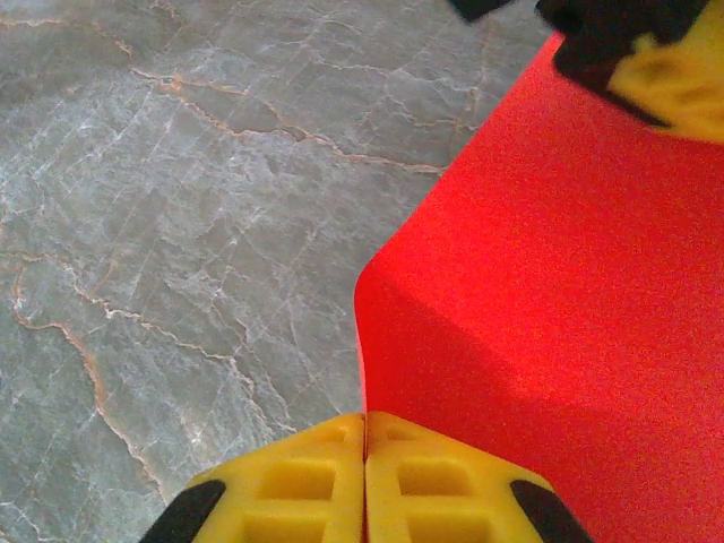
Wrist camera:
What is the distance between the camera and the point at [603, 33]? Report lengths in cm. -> 8 centimeters
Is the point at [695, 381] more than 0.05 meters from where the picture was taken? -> yes
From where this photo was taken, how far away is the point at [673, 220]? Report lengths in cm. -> 11 centimeters
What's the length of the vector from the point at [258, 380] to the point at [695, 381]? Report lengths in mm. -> 107 millimeters
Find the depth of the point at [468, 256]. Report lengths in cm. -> 12 centimeters
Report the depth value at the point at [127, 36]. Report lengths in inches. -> 8 inches
